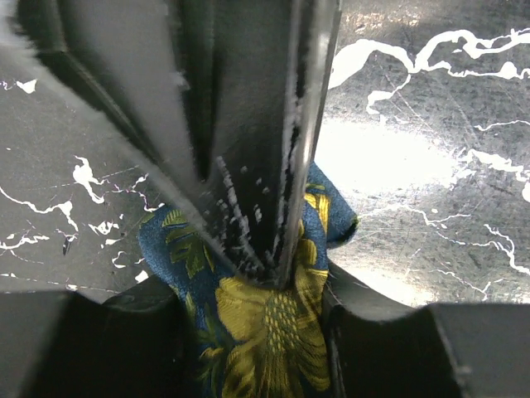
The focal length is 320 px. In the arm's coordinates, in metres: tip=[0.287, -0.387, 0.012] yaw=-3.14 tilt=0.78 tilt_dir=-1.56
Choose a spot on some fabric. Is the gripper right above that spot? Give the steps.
Fabric: at (260, 347)
Going straight down, the gripper lands at: (262, 243)
Error right in the image ≈ 0.001 m
Error up in the image ≈ -0.014 m
Image right, in the arm's axes = (cos(yaw), sin(yaw)) = (cos(-3.14), sin(-3.14)) = (-1.000, -0.002)
Image up, in the arm's axes = (-sin(yaw), cos(yaw)) = (0.002, -1.000)
Move = error right · image right + error up · image up = 0.001 · (-1.000, -0.002) + (-0.014) · (0.002, -1.000) = (-0.001, 0.014) m
New position = tip + move = (0.287, -0.387) + (-0.001, 0.014) = (0.286, -0.373) m
Distance to move = √((-0.001)² + 0.014²) = 0.014 m
Lined up (within 0.02 m)? 0.014 < 0.02, so yes
